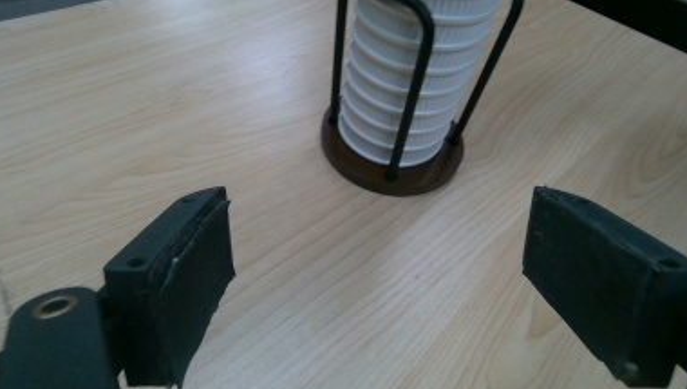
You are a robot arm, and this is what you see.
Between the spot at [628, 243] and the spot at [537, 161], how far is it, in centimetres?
~26 cm
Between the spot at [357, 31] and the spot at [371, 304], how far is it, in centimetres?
~16 cm
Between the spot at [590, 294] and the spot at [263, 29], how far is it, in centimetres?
~38 cm
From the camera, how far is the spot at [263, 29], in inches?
~15 in
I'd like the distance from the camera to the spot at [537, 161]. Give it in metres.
~0.31 m
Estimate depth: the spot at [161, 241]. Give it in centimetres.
~7 cm
